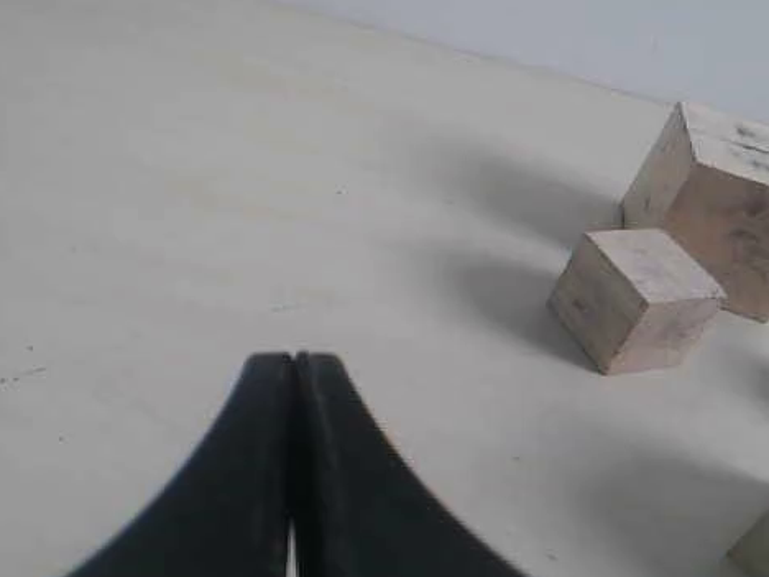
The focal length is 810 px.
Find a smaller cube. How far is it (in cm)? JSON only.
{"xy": [633, 298], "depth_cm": 35.6}
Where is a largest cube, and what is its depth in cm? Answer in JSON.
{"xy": [730, 206], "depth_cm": 40.7}
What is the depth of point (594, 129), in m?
0.601
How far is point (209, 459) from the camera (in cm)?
8.5
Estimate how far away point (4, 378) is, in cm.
32.0
